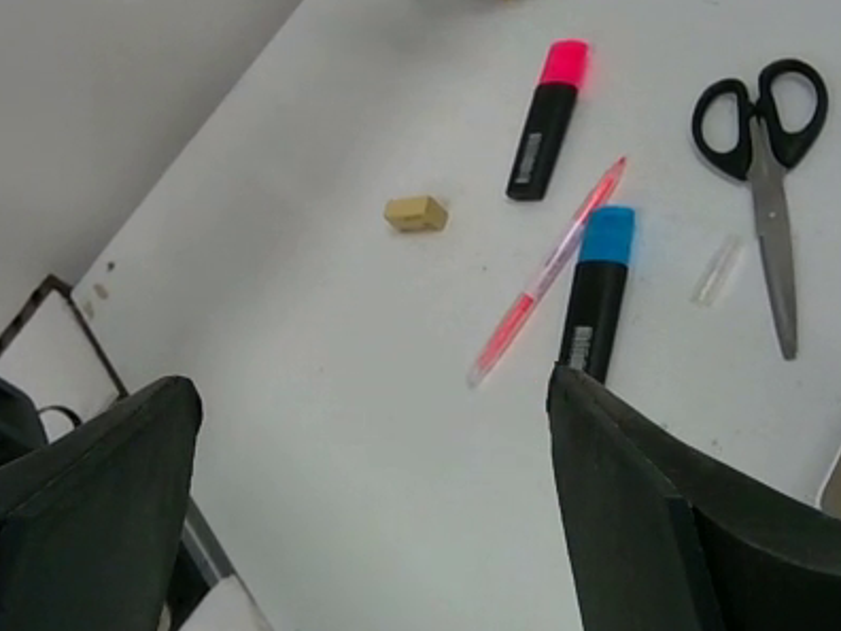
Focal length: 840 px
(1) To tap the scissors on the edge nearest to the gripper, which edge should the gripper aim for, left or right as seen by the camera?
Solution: left
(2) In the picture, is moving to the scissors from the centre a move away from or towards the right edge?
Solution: towards
